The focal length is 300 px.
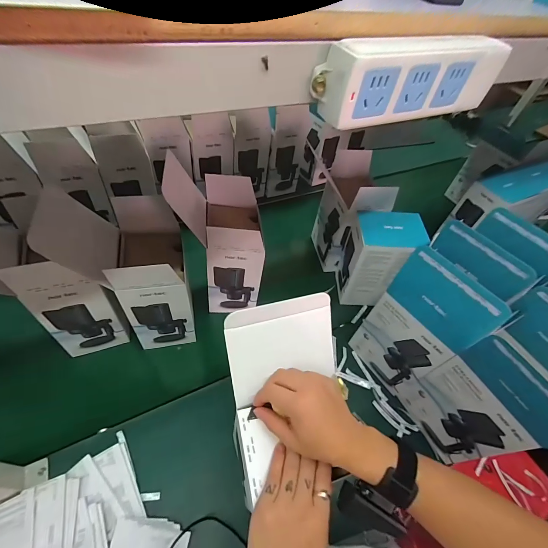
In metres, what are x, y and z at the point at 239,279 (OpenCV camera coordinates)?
(-0.076, 0.011, 0.645)

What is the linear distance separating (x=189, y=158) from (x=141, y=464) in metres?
0.726

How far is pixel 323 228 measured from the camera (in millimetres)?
844

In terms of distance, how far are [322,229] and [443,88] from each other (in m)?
0.606

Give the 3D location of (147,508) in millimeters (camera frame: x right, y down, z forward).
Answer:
(-212, 392, 494)

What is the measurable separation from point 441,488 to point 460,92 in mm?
399

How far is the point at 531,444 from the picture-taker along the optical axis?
41.6 centimetres

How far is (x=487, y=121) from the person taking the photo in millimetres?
1454

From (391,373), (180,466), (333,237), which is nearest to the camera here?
(180,466)

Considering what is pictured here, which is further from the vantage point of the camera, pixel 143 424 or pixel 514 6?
pixel 143 424

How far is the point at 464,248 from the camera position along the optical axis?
0.488 metres

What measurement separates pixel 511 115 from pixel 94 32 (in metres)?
1.740

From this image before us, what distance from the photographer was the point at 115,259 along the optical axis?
0.527m

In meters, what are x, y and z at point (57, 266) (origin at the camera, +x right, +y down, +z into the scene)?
(-0.316, -0.011, 0.431)

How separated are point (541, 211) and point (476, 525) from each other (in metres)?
1.180

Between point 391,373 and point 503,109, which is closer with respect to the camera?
point 391,373

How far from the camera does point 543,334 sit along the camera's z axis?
453 millimetres

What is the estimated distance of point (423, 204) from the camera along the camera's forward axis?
1.669 m

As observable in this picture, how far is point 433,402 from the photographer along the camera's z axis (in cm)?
56.6

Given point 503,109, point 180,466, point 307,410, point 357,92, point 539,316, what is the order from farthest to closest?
point 503,109 → point 180,466 → point 539,316 → point 307,410 → point 357,92

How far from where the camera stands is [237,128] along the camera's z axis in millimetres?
803

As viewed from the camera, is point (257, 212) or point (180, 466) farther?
point (257, 212)

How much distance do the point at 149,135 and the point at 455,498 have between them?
0.894 metres
